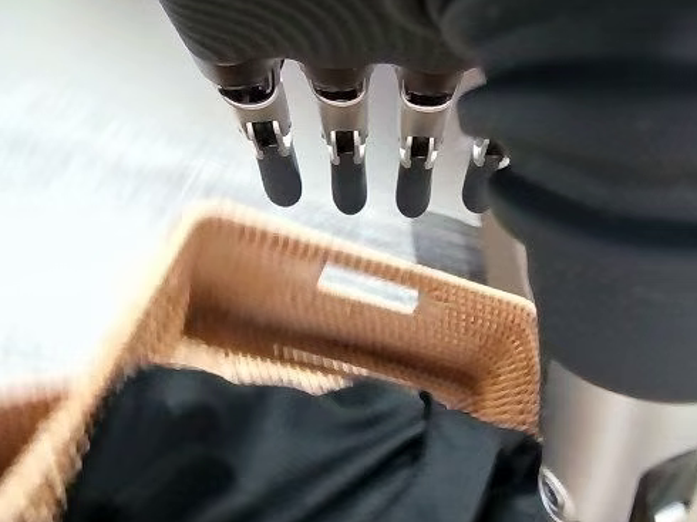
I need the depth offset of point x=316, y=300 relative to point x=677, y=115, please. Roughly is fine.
34 cm

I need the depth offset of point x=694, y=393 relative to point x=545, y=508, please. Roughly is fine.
-3 cm

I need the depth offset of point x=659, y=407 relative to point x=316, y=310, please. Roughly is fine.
-32 cm

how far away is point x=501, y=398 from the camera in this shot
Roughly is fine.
38 cm

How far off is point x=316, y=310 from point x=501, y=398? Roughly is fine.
18 cm

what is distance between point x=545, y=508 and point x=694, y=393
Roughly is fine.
5 cm

